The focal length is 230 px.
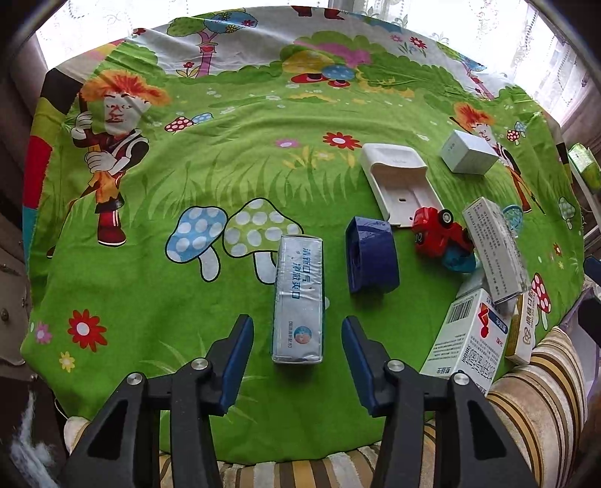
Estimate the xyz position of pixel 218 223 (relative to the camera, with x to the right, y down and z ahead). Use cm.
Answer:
(-6.0, -2.7, 16.7)

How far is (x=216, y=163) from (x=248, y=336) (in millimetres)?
166

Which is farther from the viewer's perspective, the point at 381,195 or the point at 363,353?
the point at 381,195

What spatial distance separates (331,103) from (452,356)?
1.031 ft

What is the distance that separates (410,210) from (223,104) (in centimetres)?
26.9

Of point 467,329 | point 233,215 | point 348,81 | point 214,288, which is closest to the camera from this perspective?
point 467,329

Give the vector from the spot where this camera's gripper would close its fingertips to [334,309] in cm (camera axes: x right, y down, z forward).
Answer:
(2.6, -0.1, 1.9)

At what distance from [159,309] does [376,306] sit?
0.15 metres

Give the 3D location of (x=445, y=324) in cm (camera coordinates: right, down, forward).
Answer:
(11.2, 4.8, 14.2)

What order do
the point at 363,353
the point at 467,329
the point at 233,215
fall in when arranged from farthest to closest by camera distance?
the point at 233,215, the point at 467,329, the point at 363,353

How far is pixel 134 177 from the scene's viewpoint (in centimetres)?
17.1

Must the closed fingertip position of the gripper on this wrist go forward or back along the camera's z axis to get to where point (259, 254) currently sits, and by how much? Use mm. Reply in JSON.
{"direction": "forward", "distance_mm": 30}

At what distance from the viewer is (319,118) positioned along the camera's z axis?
0.24 meters

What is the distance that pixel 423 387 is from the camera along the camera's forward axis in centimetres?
6.5

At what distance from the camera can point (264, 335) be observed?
5.46 inches

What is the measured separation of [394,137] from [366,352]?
0.839 ft

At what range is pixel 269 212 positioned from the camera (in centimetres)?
17.5

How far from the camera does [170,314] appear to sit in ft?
0.44

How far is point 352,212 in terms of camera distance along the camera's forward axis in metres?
0.18

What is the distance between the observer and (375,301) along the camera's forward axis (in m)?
0.15

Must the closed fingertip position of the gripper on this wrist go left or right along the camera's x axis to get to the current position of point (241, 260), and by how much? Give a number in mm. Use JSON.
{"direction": "left", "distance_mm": 38}

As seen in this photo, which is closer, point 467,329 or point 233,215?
point 467,329

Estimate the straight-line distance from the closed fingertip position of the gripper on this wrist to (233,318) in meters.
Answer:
0.04

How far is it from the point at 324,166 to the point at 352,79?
9.76 inches

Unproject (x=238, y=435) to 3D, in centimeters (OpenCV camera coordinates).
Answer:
(-3.5, 10.8, 10.8)

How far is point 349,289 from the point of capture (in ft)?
0.50

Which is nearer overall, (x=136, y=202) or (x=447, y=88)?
(x=136, y=202)
